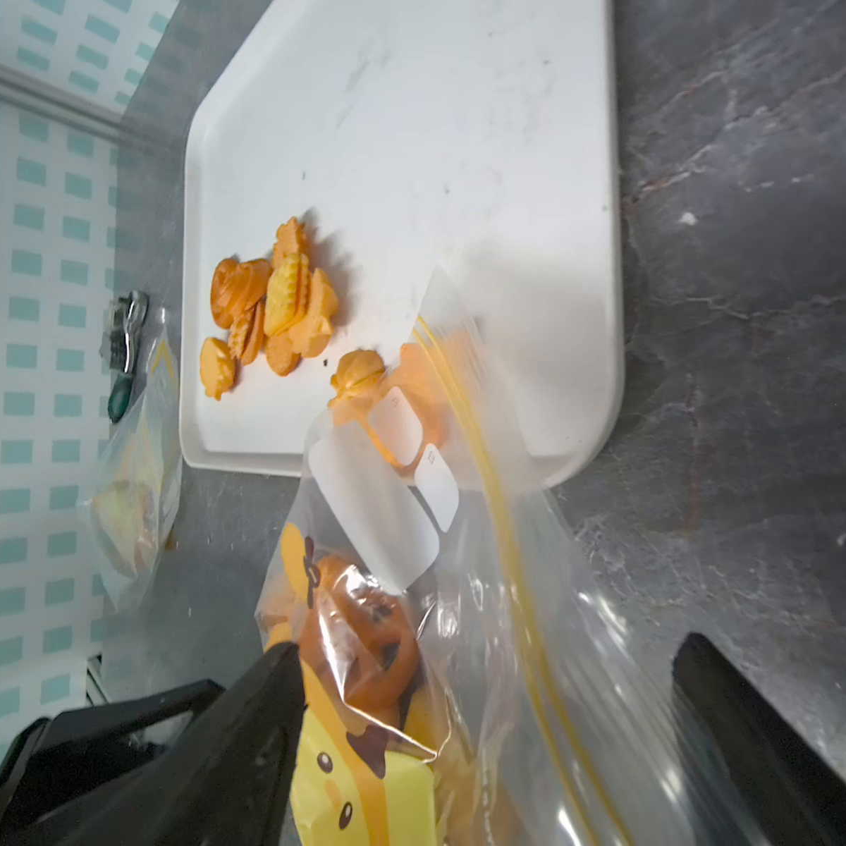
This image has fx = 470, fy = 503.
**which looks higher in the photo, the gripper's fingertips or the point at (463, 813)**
the gripper's fingertips

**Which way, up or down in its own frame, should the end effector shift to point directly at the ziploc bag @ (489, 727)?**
down

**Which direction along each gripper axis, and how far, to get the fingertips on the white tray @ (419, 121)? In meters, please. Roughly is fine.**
left 0.03, up 0.10 and forward 0.19

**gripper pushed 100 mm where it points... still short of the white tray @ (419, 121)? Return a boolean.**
true

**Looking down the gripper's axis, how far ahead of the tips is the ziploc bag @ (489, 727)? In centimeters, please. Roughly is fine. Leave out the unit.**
3

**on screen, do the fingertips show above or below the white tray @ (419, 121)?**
below

